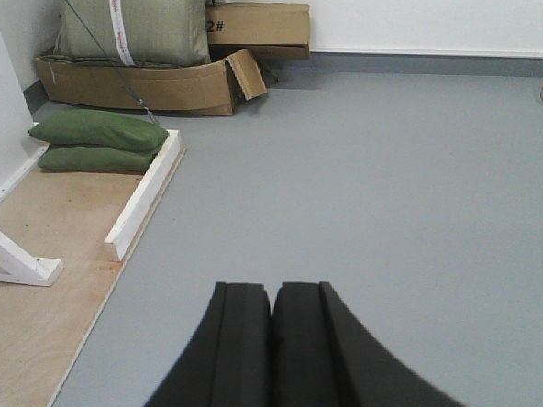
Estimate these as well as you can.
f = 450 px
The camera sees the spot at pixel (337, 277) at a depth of 4ft.
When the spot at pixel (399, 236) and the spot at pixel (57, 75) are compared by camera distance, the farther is the spot at pixel (57, 75).
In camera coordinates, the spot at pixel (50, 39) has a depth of 7ft.
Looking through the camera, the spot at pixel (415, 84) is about 8ft away.
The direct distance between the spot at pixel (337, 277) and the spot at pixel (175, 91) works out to 4ft.
